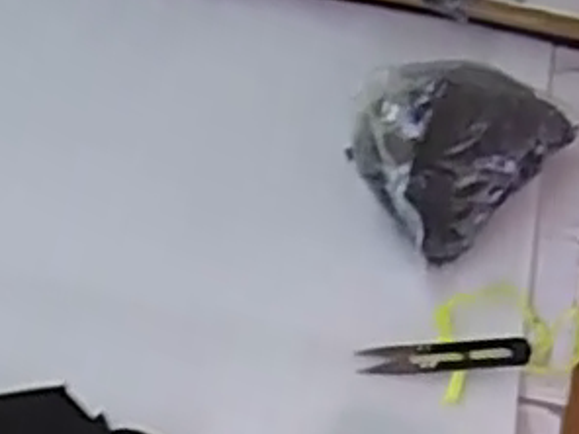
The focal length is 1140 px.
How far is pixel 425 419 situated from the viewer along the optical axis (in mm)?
651

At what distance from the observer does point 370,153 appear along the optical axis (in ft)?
2.350

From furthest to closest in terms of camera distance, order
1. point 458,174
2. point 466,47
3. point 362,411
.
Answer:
point 466,47 > point 458,174 > point 362,411

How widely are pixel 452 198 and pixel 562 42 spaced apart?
0.224m

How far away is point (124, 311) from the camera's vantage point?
2.319ft

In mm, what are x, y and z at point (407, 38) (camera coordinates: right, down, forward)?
(94, -142, 894)

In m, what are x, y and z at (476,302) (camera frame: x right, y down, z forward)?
(0.116, 0.053, 0.702)

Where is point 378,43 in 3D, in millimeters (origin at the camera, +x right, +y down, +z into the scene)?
(71, -137, 898)

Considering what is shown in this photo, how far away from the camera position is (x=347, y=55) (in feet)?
2.974

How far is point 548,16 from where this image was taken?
2.799ft

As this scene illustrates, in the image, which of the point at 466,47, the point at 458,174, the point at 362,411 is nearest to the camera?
the point at 362,411

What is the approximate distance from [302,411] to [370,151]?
0.571 ft

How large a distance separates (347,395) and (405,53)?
1.107ft

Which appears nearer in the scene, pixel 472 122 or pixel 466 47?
pixel 472 122

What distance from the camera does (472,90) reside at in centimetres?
75.4

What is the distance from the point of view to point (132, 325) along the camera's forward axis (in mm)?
698

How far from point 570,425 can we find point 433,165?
179mm

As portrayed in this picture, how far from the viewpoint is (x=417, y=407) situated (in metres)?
0.655

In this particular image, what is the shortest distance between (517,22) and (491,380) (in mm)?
319

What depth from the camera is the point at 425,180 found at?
71.1cm

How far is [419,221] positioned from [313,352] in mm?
107

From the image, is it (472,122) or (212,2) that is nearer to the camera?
(472,122)
